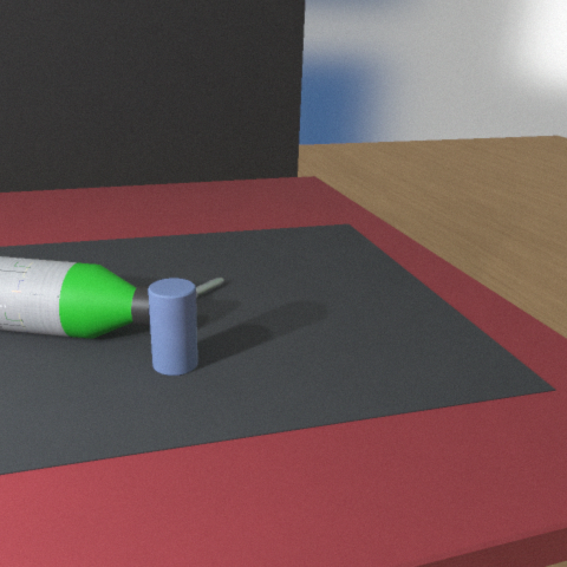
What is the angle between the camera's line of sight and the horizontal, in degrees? 24
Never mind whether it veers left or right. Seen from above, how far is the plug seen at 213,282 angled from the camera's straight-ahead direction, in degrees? 34
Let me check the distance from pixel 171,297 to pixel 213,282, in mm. 153
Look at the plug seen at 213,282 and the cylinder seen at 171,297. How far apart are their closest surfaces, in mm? 81
